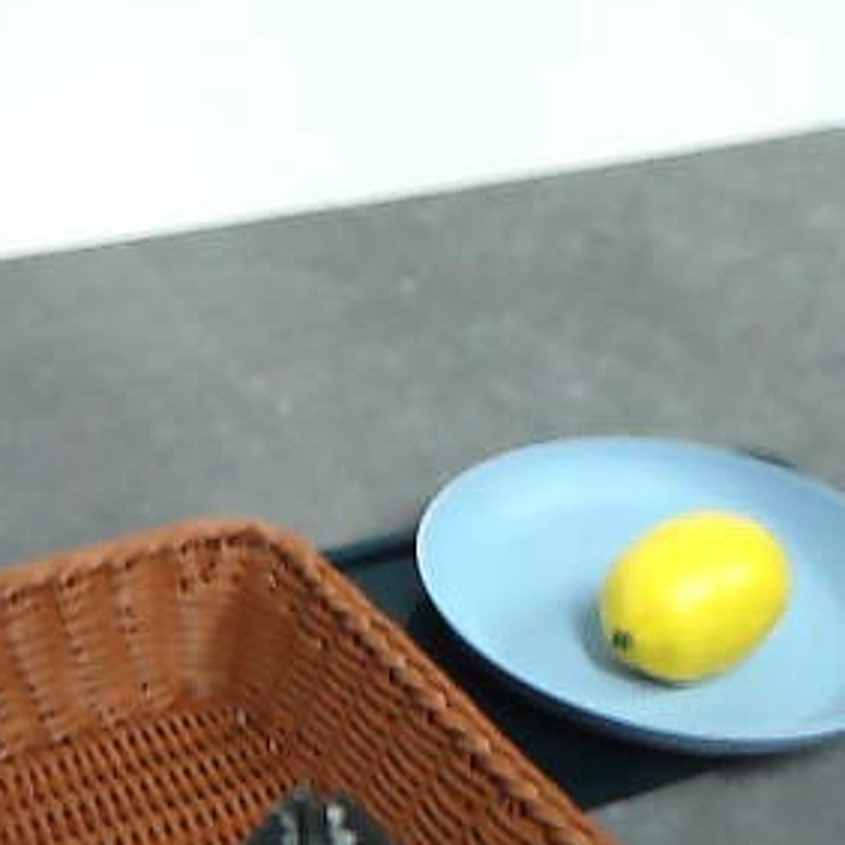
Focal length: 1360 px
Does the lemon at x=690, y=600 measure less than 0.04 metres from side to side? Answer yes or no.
no
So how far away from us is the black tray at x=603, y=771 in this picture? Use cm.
47.9 centimetres or so.
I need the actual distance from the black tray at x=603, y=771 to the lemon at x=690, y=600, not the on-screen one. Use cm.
Approximately 6.9 centimetres.
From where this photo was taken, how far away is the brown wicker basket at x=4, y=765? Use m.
0.456 metres or so.
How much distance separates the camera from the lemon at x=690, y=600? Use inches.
Roughly 19.3 inches.
